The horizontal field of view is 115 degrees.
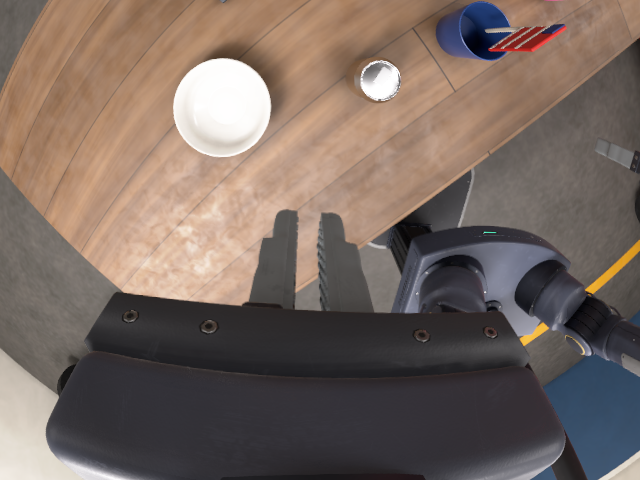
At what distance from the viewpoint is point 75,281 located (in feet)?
5.586

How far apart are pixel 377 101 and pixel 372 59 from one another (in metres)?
0.055

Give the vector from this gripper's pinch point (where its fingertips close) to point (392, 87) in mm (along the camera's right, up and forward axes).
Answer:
(96, 183, 195)

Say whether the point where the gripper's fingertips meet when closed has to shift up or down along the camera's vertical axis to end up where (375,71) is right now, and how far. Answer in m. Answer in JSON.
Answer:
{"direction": "up", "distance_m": 0.200}

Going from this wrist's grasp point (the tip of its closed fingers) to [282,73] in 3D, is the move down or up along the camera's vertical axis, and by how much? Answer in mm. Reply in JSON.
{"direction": "up", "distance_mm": 252}

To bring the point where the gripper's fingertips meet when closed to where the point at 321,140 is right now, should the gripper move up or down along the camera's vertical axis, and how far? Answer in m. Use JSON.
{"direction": "up", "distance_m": 0.157}

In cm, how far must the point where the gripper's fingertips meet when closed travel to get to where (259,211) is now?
41.7

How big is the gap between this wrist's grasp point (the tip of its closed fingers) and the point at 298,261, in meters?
0.463

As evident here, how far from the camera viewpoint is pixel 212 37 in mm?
409

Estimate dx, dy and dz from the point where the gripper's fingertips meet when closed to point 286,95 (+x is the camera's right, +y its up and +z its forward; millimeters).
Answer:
(-46, 221, 302)

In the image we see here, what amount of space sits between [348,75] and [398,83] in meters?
0.090

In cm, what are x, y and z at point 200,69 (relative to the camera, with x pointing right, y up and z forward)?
(-17.5, 24.9, 39.8)

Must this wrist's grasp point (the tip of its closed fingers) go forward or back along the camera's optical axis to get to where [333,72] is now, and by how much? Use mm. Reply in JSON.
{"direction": "forward", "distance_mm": 286}

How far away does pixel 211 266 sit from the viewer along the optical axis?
2.037ft

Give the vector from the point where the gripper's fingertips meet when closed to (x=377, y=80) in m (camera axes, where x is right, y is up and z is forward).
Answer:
(0.077, 0.189, 0.190)

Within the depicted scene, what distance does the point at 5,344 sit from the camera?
2.113m

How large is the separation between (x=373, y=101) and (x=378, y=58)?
0.057 meters

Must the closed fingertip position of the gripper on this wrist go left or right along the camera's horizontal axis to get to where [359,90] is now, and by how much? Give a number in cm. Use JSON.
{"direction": "right", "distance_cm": 5.6}

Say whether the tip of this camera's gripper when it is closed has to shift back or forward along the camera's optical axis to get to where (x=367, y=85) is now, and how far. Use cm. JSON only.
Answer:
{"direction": "forward", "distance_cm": 19.4}

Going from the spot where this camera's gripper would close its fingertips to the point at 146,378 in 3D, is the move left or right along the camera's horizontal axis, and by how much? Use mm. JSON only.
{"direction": "left", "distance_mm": 28}
